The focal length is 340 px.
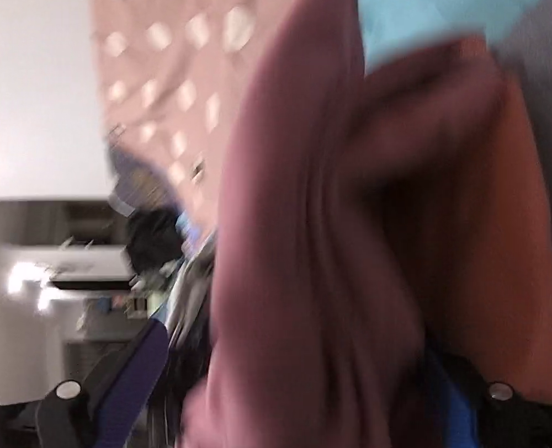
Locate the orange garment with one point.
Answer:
(504,239)

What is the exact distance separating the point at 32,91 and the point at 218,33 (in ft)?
3.178

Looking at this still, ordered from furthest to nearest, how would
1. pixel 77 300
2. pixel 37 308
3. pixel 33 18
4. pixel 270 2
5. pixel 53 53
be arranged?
pixel 77 300 → pixel 37 308 → pixel 53 53 → pixel 33 18 → pixel 270 2

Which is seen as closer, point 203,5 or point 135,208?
point 203,5

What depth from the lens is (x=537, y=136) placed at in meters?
0.103

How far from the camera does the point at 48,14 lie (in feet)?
2.348

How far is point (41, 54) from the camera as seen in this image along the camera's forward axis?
0.846 m

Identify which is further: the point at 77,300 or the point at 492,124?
the point at 77,300

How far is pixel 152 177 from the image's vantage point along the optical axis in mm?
1273

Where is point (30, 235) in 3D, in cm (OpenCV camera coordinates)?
(-282.4, 11.7, 314.0)

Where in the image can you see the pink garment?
(311,266)

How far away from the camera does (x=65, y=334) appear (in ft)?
14.329

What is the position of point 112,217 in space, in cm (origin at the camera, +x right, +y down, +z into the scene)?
(-197.4, -8.2, 375.4)

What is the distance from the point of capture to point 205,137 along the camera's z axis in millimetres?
725

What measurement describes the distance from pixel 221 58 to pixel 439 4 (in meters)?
0.447

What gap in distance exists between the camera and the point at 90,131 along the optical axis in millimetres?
1262

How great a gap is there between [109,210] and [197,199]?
3308mm

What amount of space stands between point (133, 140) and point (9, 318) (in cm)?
341.9

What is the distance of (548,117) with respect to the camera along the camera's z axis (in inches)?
3.85
